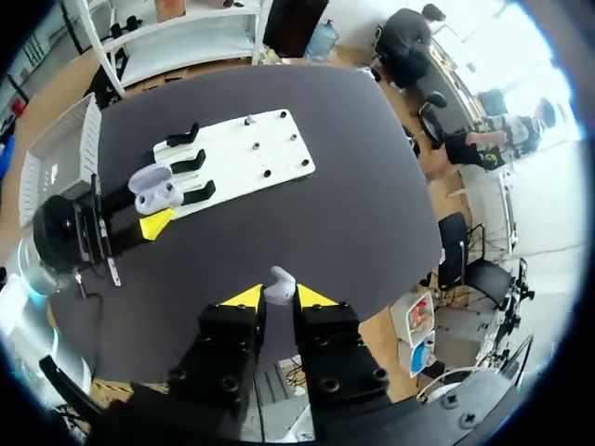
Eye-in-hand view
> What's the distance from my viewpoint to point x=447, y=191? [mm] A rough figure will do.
1663 millimetres.
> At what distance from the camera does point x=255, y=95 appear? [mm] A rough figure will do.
About 385 millimetres from the camera.
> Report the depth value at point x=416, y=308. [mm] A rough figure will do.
Roughly 1047 millimetres from the viewpoint.
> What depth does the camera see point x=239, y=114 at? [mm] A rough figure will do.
Roughly 368 millimetres from the viewpoint.
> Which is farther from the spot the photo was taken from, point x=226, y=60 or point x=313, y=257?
Looks like point x=226, y=60.
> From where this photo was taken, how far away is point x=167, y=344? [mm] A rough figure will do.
Maybe 267 millimetres.
